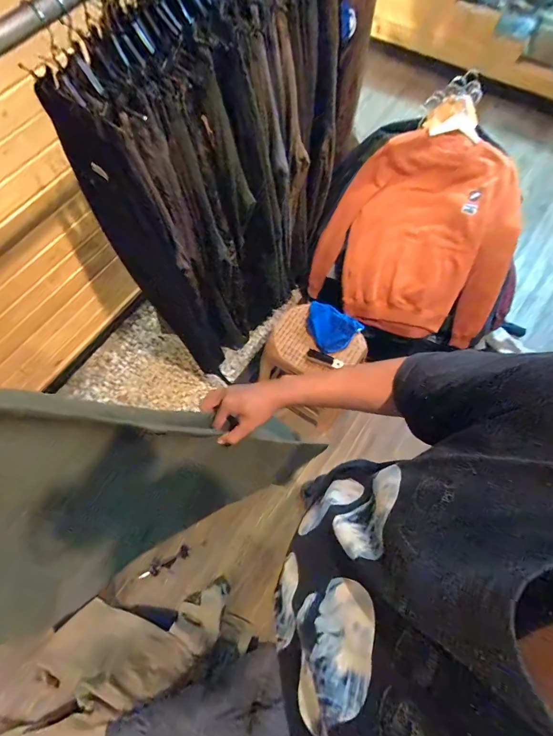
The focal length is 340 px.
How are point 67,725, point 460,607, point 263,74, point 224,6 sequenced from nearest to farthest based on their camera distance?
point 460,607, point 224,6, point 263,74, point 67,725

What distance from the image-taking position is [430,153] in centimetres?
112.1

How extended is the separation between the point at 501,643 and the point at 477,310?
4.211ft

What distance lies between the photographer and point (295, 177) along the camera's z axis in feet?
3.38

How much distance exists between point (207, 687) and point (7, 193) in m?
1.67

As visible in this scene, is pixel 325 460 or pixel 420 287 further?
pixel 325 460

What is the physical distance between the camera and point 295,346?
3.837ft

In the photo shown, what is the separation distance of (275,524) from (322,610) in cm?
114.7

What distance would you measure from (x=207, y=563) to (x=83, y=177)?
1339 mm

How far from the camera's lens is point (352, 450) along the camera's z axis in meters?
1.52

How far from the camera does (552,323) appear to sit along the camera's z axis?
1.61m

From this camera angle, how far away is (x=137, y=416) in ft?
1.40

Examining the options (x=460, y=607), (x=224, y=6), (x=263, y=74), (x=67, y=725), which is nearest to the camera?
(x=460, y=607)

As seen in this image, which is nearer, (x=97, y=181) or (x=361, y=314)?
(x=97, y=181)

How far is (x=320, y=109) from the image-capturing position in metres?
0.96

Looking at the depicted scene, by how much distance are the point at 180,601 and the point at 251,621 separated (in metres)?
0.28

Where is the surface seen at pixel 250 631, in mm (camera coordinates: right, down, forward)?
(-95, 984, 1272)

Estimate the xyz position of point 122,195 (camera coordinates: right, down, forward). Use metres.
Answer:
(-0.309, -0.345, 0.682)

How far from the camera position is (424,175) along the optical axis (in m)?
1.16

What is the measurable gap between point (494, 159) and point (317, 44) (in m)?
0.69

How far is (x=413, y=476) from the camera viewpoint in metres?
0.32

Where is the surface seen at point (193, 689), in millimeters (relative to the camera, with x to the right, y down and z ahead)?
(-282, 1094, 1156)
